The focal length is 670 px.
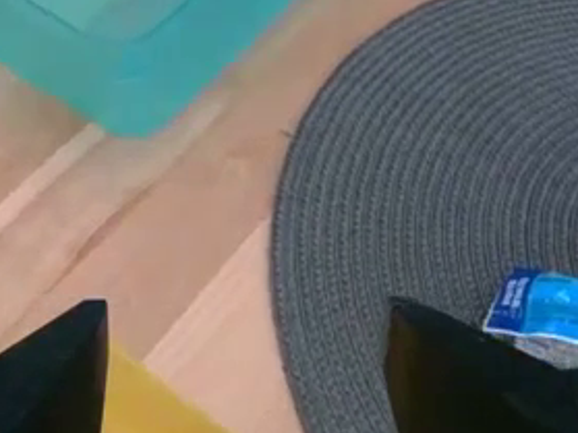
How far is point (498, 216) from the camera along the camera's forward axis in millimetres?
295

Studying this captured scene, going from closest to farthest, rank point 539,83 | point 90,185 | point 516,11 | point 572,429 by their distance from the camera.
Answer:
point 572,429 → point 90,185 → point 539,83 → point 516,11

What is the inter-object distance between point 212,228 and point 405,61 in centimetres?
13.4

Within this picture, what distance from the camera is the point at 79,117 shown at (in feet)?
0.99

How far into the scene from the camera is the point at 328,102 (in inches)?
12.62

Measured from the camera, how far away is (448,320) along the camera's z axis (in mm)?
99

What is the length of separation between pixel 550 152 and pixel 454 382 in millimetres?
254

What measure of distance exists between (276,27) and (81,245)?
0.512 ft

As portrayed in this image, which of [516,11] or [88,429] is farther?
[516,11]

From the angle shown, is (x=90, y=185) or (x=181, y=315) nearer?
(x=181, y=315)

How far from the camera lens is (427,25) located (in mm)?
356

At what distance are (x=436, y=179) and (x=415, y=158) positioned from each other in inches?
0.52

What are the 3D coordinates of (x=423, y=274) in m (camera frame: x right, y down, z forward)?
(0.050, 0.022, 0.275)

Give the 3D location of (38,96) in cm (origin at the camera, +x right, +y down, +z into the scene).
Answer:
(-12.1, -5.8, 30.7)

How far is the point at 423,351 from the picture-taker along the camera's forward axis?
9.3cm

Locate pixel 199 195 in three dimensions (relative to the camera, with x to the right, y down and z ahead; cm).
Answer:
(-3.9, -0.9, 28.5)

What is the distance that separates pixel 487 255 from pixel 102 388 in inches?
8.46

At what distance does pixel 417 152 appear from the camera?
0.31 m

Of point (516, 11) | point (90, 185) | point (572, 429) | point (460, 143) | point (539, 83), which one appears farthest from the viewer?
point (516, 11)

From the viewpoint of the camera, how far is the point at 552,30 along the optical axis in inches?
14.29

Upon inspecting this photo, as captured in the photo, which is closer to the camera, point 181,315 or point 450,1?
point 181,315

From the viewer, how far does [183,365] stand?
0.801 ft

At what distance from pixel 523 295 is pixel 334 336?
2.64 inches
